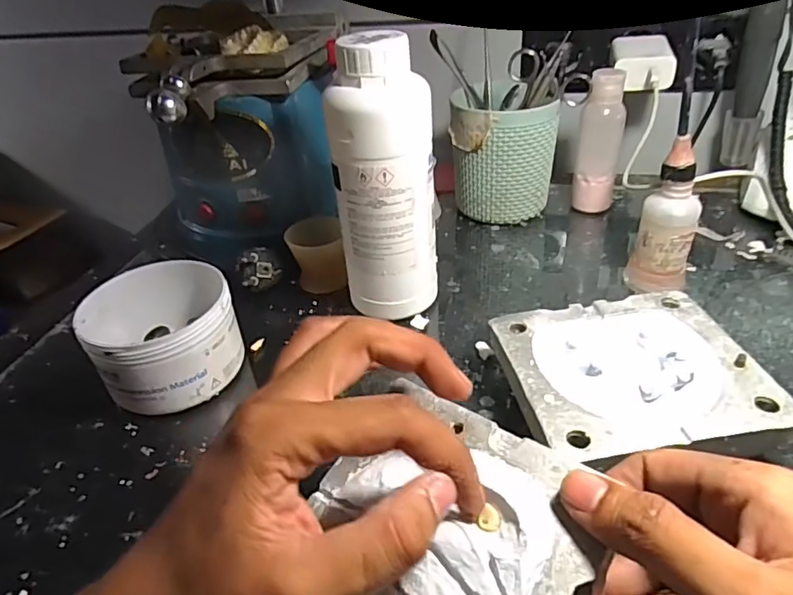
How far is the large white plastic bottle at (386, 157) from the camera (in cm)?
37.0
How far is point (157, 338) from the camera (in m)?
0.324
